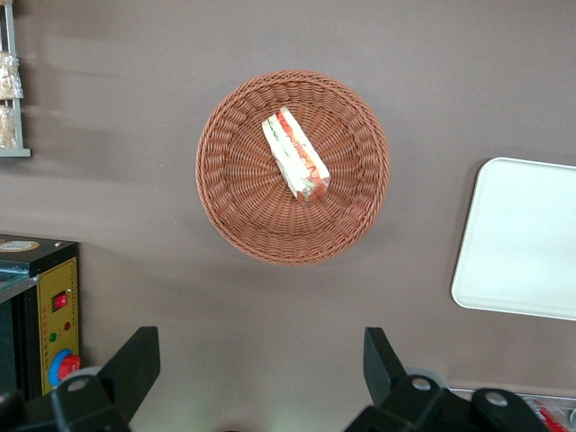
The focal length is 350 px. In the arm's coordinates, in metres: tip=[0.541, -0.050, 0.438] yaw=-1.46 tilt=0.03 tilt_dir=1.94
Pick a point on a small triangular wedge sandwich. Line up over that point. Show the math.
Small triangular wedge sandwich: at (295, 155)
Where the gripper would land: (288, 207)
Error right in the picture ≈ 0.013 m
Error up in the picture ≈ 0.086 m
Picture right, in the arm's axes = (cos(yaw), sin(yaw)) = (cos(-1.46), sin(-1.46)) = (0.111, -0.994)
Picture up, in the arm's axes = (-sin(yaw), cos(yaw)) = (0.994, 0.111)
Move = error right × picture right + error up × picture up = 0.013 × (0.111, -0.994) + 0.086 × (0.994, 0.111) = (0.087, -0.003) m
Goal = tip + move = (0.541, -0.050) + (0.087, -0.003) = (0.628, -0.053) m
Length of the move = √(0.087² + (-0.003)²) = 0.087 m
Lined up already (within 0.02 m)? 0.087 ≥ 0.02, so no
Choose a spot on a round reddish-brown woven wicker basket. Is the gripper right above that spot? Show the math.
Round reddish-brown woven wicker basket: at (234, 198)
Where the gripper would land: (288, 207)
Error right in the picture ≈ -0.090 m
Error up in the picture ≈ 0.017 m
Picture right, in the arm's axes = (cos(yaw), sin(yaw)) = (cos(-1.46), sin(-1.46)) = (0.111, -0.994)
Picture up, in the arm's axes = (-sin(yaw), cos(yaw)) = (0.994, 0.111)
Move = error right × picture right + error up × picture up = -0.090 × (0.111, -0.994) + 0.017 × (0.994, 0.111) = (0.007, 0.091) m
Goal = tip + move = (0.541, -0.050) + (0.007, 0.091) = (0.548, 0.041) m
Length of the move = √(0.007² + 0.091²) = 0.091 m
Lined up (within 0.02 m)? 0.091 ≥ 0.02, so no
